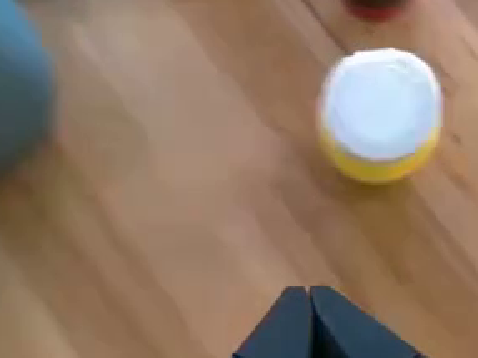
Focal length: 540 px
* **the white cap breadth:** 2.7cm
